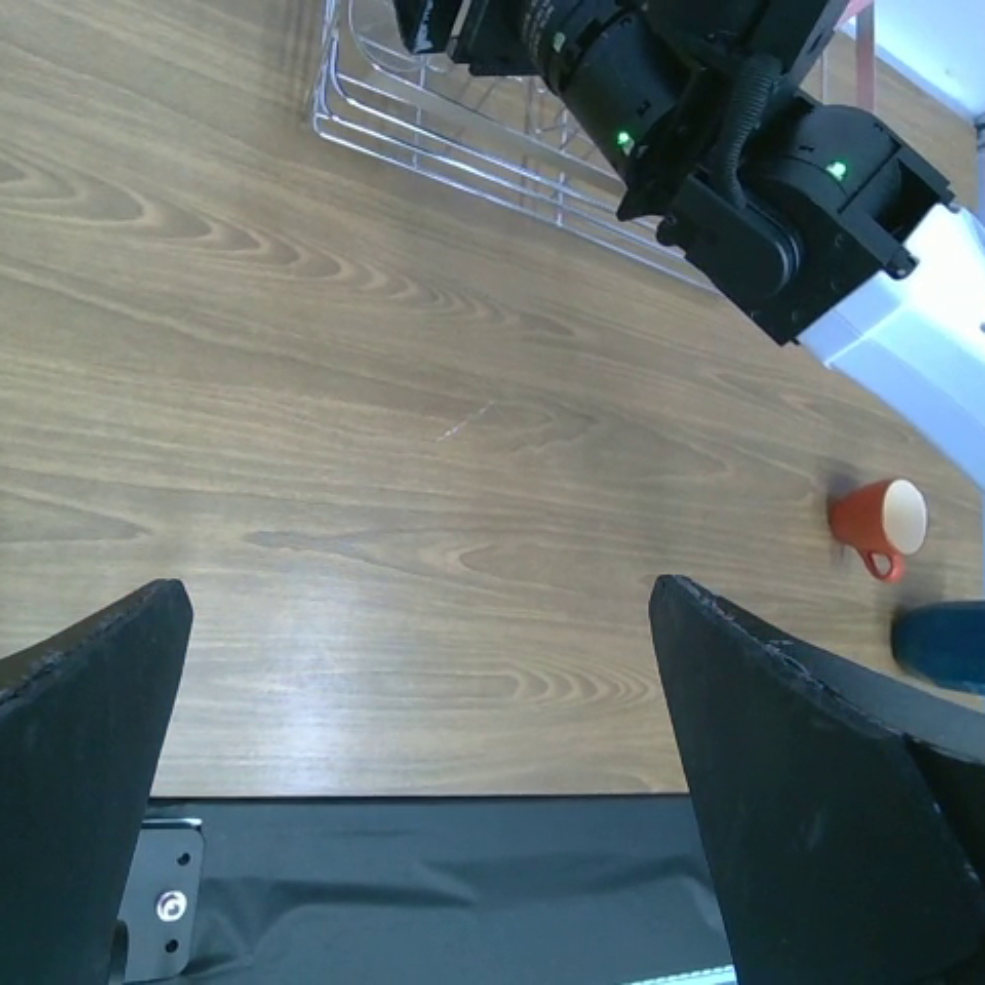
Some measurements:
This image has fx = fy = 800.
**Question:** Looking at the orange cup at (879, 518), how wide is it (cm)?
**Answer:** 6.7cm

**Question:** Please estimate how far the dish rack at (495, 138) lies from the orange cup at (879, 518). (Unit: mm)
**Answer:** 420mm

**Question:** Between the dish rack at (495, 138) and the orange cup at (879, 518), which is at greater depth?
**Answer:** the orange cup

